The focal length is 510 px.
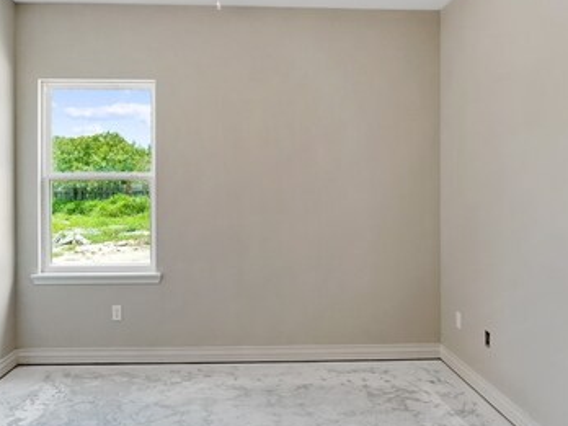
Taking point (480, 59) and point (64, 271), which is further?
point (64, 271)

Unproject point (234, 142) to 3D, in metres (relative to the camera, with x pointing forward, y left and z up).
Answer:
(3.80, 0.38, 0.53)

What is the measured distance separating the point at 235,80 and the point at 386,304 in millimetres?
2044

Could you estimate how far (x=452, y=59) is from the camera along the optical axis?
12.0 feet

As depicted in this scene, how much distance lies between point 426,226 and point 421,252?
8.0 inches

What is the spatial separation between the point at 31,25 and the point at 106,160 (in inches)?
44.5

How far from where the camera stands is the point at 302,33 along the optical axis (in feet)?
12.4

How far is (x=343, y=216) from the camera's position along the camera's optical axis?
3910 millimetres

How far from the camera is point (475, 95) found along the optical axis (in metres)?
3.33

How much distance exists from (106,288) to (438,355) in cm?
254

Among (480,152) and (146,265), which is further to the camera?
(146,265)

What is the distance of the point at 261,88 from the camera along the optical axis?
3.79 metres

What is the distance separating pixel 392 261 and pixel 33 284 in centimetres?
269

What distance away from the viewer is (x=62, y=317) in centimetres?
383

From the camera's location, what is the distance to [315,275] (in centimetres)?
392

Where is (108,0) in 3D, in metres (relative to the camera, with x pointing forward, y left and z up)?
(3.59, 1.28, 1.55)

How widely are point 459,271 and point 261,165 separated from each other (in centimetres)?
161

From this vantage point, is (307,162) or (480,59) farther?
(307,162)

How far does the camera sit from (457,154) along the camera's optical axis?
364 centimetres

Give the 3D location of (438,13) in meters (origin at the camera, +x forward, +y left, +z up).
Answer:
(3.85, -1.19, 1.54)

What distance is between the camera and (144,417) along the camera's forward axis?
2997mm
